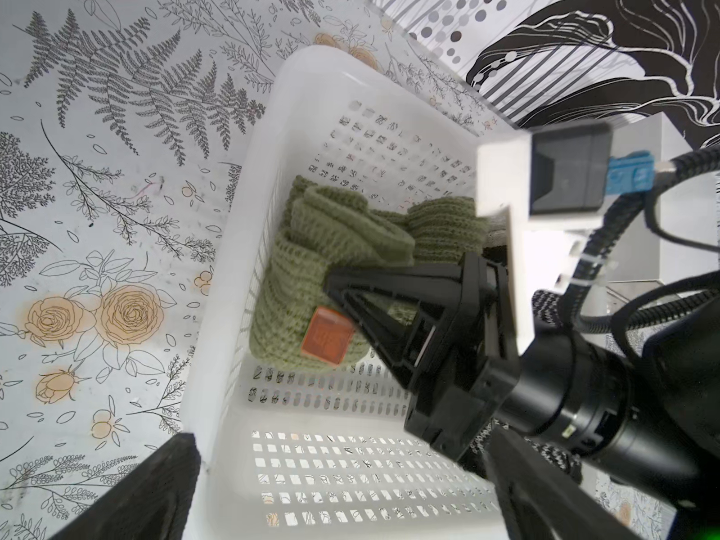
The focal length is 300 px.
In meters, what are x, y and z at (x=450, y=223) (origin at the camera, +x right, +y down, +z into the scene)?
(0.075, -0.036, 0.263)

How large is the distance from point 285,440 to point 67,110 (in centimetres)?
27.5

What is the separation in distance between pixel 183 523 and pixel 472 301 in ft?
0.453

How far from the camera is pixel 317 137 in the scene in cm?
23.4

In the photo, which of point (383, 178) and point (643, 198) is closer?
point (643, 198)

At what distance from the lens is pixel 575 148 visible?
0.122 m

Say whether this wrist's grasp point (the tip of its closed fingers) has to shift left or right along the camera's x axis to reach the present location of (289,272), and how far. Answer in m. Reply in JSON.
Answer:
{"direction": "left", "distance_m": 0.039}

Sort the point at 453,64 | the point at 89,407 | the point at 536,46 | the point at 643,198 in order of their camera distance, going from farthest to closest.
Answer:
the point at 453,64, the point at 536,46, the point at 89,407, the point at 643,198

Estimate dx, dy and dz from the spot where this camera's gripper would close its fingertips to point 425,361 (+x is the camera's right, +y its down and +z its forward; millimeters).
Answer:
(41, -5, 71)

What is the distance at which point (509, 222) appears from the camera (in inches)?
5.38

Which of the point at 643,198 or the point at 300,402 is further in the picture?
the point at 300,402

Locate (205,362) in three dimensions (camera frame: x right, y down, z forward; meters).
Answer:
(-0.072, 0.040, 0.135)

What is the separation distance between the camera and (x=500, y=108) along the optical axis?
48.0 cm

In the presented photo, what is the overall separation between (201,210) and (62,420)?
15.9cm

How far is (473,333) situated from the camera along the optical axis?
0.156 metres

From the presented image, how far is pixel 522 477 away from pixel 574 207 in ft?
0.327

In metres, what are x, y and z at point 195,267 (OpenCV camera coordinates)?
(-0.129, -0.002, 0.229)

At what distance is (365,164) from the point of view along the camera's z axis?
0.861 ft

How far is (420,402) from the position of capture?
15.9 centimetres

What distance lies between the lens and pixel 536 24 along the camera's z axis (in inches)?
14.29

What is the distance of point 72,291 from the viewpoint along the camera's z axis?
18.9 cm

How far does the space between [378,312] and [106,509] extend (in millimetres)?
148

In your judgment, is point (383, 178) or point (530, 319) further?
point (383, 178)

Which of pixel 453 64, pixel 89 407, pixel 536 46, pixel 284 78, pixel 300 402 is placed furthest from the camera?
pixel 453 64

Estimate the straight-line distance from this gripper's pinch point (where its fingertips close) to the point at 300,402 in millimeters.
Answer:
186

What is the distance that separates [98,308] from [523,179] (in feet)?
0.858

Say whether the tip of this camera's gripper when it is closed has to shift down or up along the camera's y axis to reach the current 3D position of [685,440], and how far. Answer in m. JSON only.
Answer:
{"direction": "down", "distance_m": 0.022}
